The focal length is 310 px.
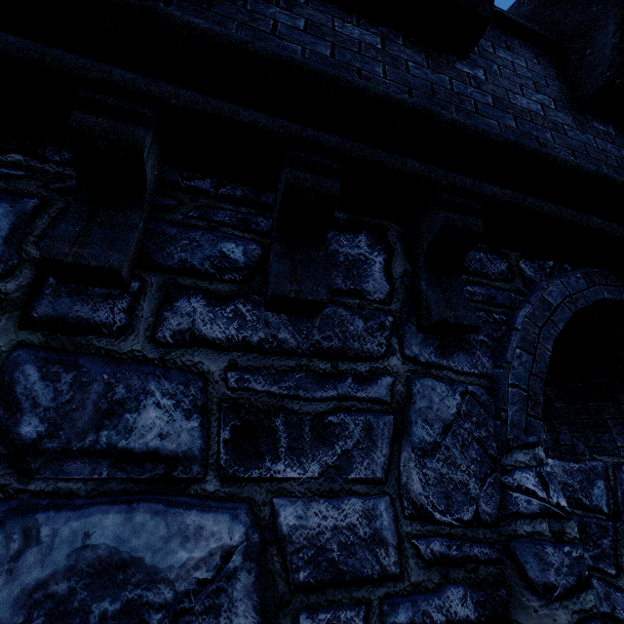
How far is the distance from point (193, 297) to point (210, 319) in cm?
15

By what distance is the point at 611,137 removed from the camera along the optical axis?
111 inches

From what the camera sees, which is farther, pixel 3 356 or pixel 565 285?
pixel 565 285

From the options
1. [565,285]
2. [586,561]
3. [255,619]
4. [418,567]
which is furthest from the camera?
[586,561]

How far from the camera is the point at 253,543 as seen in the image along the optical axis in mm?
1365

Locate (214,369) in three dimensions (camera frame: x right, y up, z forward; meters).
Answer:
(-0.49, -0.29, 1.57)

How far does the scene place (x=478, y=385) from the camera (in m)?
2.02

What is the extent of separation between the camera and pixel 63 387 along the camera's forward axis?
1.35m

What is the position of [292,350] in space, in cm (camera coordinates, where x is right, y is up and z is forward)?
(-11, -21, 173)

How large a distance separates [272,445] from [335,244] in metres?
1.28

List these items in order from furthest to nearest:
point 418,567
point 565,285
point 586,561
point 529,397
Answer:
point 586,561
point 565,285
point 529,397
point 418,567

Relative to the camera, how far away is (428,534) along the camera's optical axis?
1604 mm

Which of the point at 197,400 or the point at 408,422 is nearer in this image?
the point at 197,400

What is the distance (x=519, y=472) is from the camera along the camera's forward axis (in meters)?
1.78

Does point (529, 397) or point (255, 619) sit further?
point (529, 397)

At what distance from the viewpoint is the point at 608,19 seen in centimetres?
262

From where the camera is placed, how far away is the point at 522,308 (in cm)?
233

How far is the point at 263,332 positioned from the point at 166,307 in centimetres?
51

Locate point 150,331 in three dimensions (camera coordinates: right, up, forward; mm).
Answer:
(-794, -98, 1536)

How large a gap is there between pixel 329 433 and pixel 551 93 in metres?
3.45

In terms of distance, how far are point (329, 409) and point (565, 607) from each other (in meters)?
1.43

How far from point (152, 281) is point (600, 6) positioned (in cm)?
430

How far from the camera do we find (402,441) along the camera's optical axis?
1.74 m
